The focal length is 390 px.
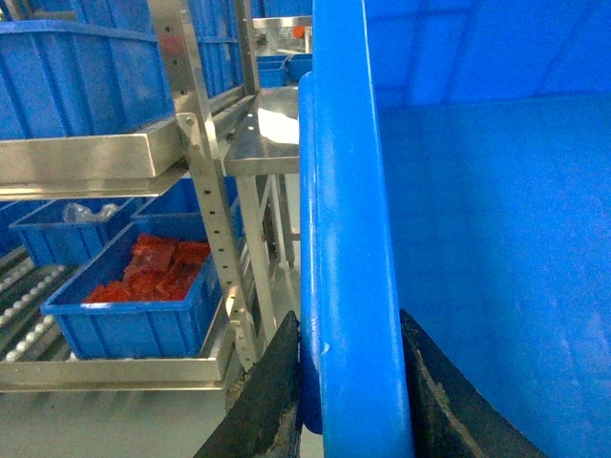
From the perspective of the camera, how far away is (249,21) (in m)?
1.21

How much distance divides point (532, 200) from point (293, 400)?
239 mm

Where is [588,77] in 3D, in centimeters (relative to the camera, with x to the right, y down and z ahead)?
(19.0, -11.1, 26.7)

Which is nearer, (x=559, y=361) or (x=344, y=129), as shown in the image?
(x=344, y=129)

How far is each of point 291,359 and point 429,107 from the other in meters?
0.26

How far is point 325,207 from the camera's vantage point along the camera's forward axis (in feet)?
0.27

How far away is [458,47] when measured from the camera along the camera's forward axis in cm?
24.1

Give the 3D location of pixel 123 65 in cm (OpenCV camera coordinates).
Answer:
(-33.3, -30.1, 67.0)

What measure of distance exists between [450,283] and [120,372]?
92.1 centimetres

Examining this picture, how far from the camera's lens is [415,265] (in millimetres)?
242

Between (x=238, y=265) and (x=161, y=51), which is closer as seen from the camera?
(x=161, y=51)

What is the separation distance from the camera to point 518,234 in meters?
0.25

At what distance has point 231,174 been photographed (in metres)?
0.82

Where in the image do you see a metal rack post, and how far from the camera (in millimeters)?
(205,181), 743 millimeters

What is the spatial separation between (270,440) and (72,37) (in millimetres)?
683

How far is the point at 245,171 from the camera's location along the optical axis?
816mm

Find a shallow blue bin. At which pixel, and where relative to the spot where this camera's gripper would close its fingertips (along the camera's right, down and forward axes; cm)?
(134, 305), offset (-42.6, 13.6, 79.1)

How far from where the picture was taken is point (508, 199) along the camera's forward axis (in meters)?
0.26

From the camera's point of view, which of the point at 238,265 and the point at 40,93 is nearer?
the point at 40,93
